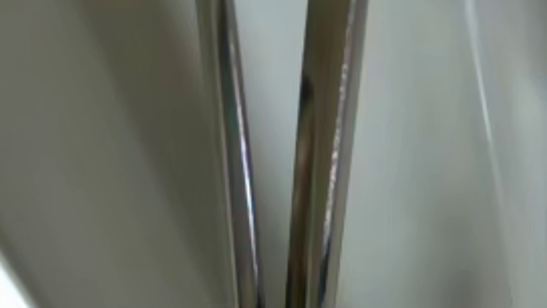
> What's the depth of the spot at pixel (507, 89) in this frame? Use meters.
It's about 0.138 m away.
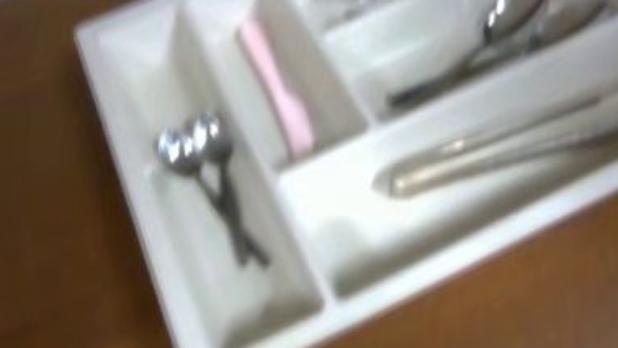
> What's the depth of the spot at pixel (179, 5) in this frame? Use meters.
It's about 0.457 m away.
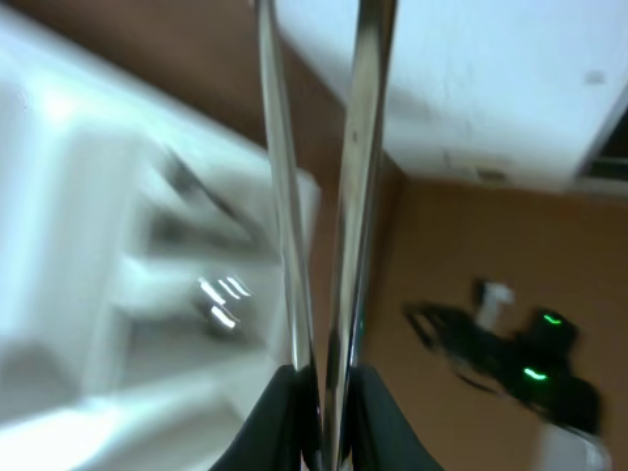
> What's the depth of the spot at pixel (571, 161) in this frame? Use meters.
It's about 0.643 m away.
